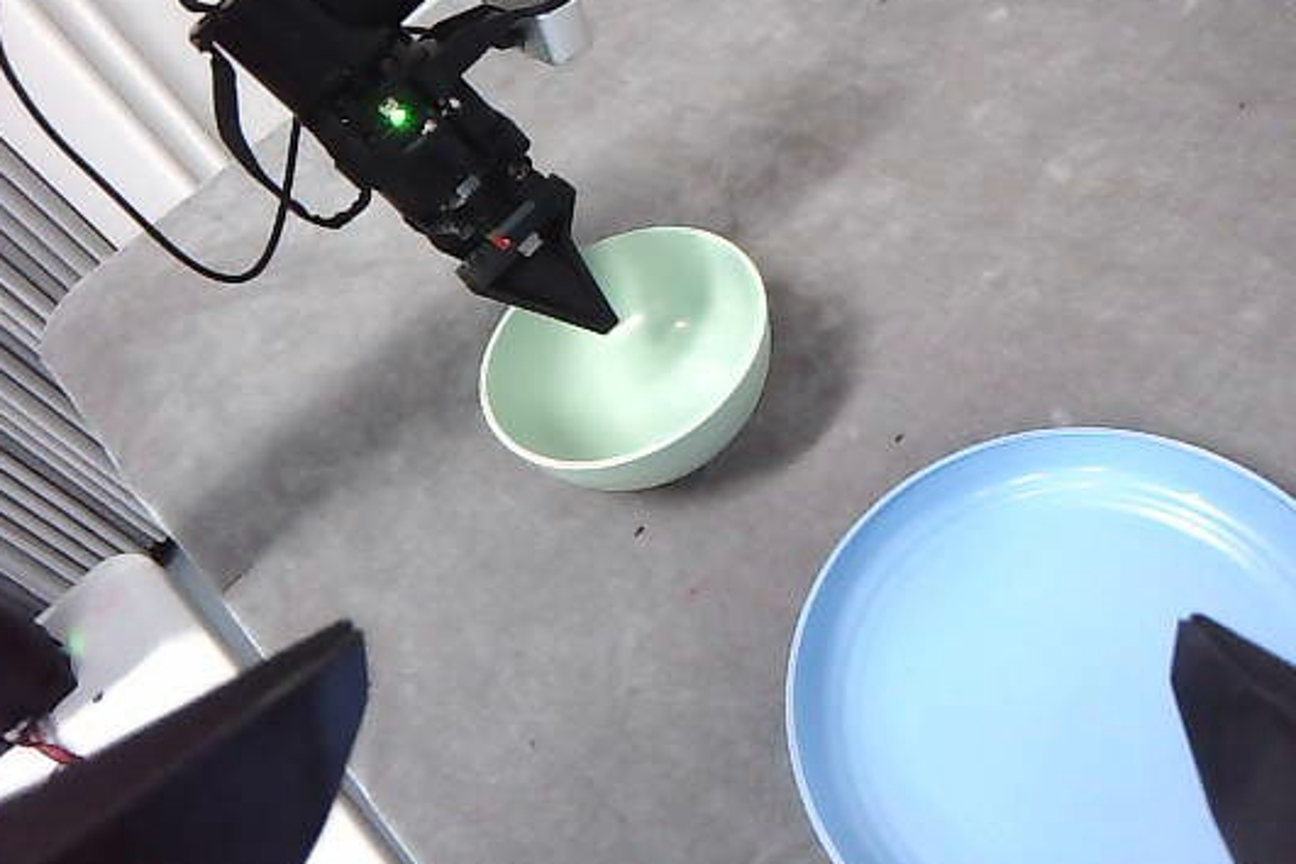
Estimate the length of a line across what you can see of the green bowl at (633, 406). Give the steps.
Physical size ≈ 13.5 cm
Edge pixels: (524, 457), (752, 266)
Size in the image = sqrt((752 - 524)^2 + (457 - 266)^2) = 297 px
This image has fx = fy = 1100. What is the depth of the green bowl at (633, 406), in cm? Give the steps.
Depth = focal length * physical size / size in the image = 1100 * 13.5 / 297 = 50.0 cm
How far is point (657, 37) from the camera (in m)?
0.720
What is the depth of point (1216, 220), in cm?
49.8
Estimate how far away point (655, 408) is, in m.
0.525
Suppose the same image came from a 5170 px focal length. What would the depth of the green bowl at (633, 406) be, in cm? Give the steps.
Depth = focal length * physical size / size in the image = 5170 * 13.5 / 297 = 235.0 cm
